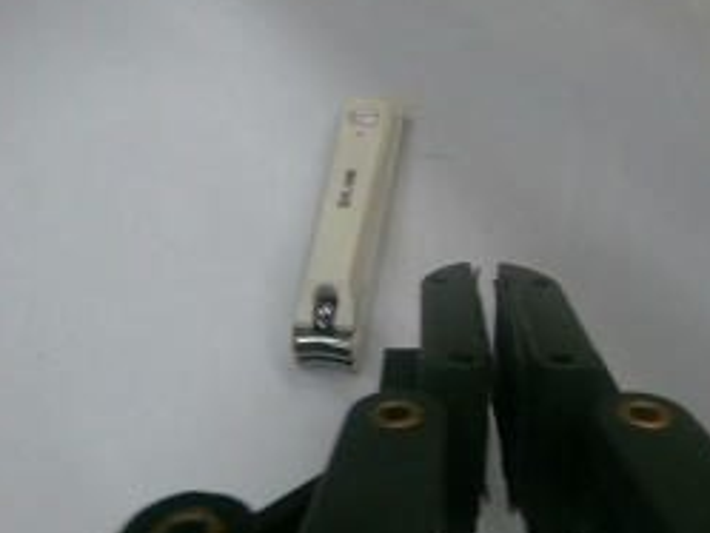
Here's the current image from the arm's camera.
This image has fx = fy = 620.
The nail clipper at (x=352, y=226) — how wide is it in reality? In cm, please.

~1.4 cm

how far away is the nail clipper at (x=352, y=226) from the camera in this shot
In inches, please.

~5.1 in

